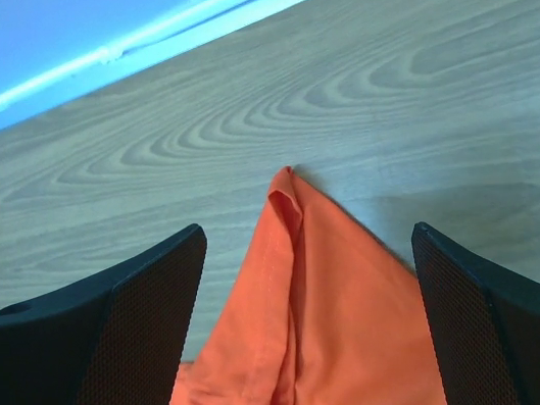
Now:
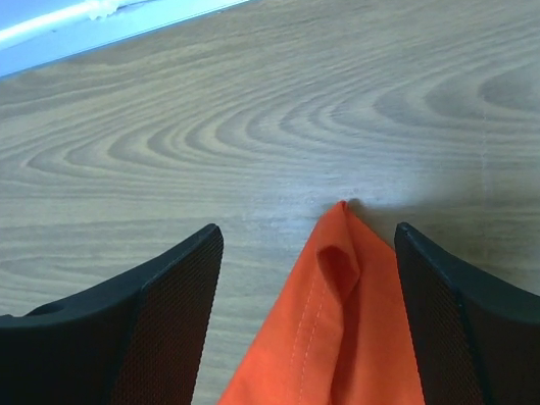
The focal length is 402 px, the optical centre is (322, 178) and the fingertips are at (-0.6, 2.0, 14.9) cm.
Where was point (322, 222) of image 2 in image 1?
[273, 182]
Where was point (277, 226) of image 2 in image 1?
[247, 195]
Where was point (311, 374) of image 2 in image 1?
[275, 293]
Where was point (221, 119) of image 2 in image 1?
[203, 123]
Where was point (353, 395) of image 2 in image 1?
[306, 304]
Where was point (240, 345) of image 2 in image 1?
[226, 290]
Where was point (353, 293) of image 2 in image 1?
[300, 230]
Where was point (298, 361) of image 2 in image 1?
[265, 286]
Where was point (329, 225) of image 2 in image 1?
[278, 183]
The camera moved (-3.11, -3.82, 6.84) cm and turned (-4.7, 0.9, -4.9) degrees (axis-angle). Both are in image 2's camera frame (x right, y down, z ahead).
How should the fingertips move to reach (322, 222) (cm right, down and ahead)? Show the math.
In image 1: (273, 182)
Lens distortion: small
With the camera's turn undone = (273, 182) rotated by (4.7, -0.9, 4.9) degrees = (268, 144)
Parallax in y = 144 − 222 = -78 px
Pixels from centre = 144 − 178 = -34 px
Depth = (focal length × move down − pixels from centre × move ahead) ÷ parallax = (402 × (-3.82) − (-34) × 6.84) ÷ (-78) = (-1535.64 − (-232.56)) ÷ (-78) = -1303.08 ÷ (-78) = 16.7 cm
Right of the camera = (x − centre x) × depth ÷ focal length = (322 − 322) × 16.7 ÷ 402 = 0.0 cm
Down from the camera = (y − centre y) × depth ÷ focal length = (222 − 178) × 16.7 ÷ 402 = 1.8 cm
From the fingertips = (right, down, depth) − fingertips = (0.0, 1.8, 16.7) − (-0.6, 2.0, 14.9) = (0.6, -0.2, 1.8) cm
Between the fingers? maybe
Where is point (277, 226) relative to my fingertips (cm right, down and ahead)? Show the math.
In image 1: (247, 195)
Lens distortion: small
With the camera's turn undone = (247, 195) rotated by (4.7, -0.9, 4.9) degrees = (241, 155)
Parallax in y = 155 − 226 = -71 px
Pixels from centre = 155 − 178 = -23 px
Depth = (focal length × move down − pixels from centre × move ahead) ÷ parallax = (402 × (-3.82) − (-23) × 6.84) ÷ (-71) = (-1535.64 − (-157.32)) ÷ (-71) = -1378.32 ÷ (-71) = 19.4 cm
Right of the camera = (x − centre x) × depth ÷ focal length = (277 − 322) × 19.4 ÷ 402 = -2.2 cm
Down from the camera = (y − centre y) × depth ÷ focal length = (226 − 178) × 19.4 ÷ 402 = 2.3 cm
From the fingertips = (right, down, depth) − fingertips = (-2.2, 2.3, 19.4) − (-0.6, 2.0, 14.9) = (-1.6, 0.3, 4.5) cm
Between the fingers? no
